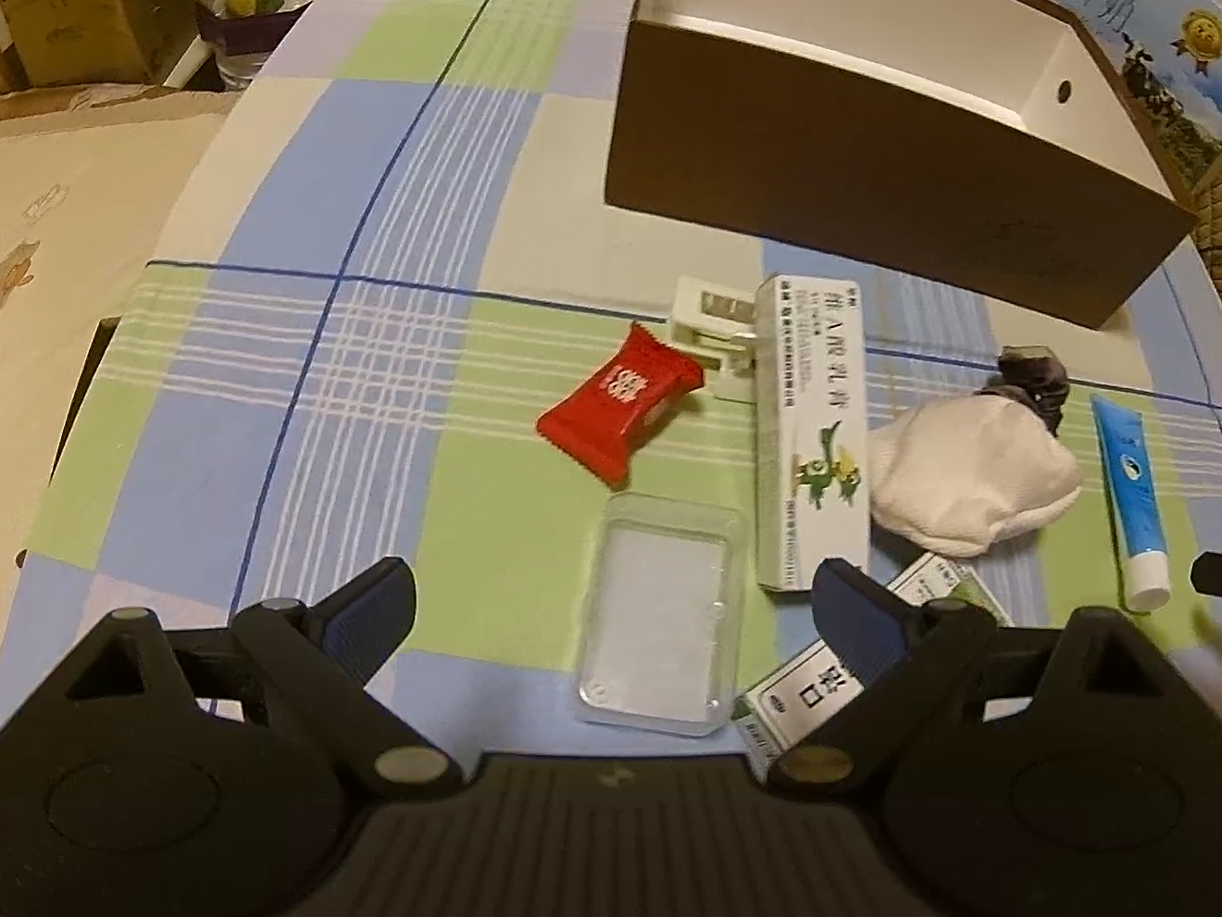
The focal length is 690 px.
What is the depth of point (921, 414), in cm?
28.7
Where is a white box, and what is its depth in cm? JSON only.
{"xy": [809, 320], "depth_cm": 26.8}
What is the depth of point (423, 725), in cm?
22.9
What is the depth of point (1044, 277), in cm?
35.2
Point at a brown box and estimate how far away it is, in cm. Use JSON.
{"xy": [825, 85], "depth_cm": 28.1}
